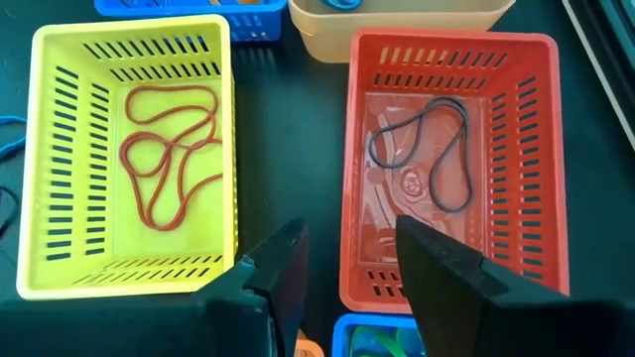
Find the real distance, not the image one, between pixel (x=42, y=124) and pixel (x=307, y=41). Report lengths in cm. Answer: 16.1
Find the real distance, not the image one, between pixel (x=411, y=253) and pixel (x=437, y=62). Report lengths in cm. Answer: 15.1
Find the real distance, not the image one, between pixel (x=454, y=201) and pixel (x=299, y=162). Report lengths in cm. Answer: 11.1
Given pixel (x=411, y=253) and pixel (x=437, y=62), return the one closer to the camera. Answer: pixel (x=411, y=253)
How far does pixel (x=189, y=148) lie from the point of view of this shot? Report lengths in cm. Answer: 22.7
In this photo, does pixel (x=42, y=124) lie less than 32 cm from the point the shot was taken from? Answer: yes
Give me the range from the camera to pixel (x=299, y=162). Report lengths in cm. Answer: 22.9
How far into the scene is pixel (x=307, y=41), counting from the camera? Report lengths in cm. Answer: 20.7
